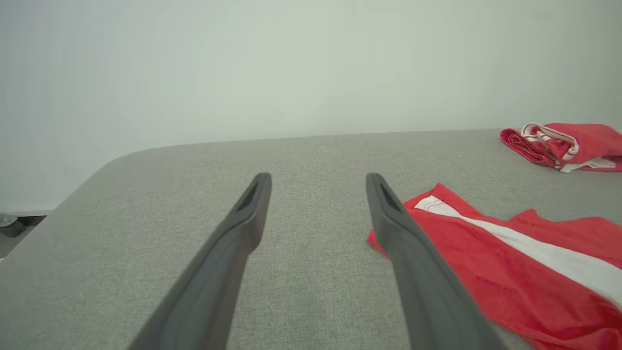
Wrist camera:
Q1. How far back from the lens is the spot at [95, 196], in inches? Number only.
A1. 12.9

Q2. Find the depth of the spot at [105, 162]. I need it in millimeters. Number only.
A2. 605

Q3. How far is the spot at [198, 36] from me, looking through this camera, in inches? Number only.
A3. 18.6

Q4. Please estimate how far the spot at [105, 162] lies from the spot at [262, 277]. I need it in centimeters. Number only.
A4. 63.3

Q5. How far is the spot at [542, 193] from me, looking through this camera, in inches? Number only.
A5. 12.4

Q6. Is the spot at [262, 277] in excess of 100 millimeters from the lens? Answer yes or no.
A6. Yes

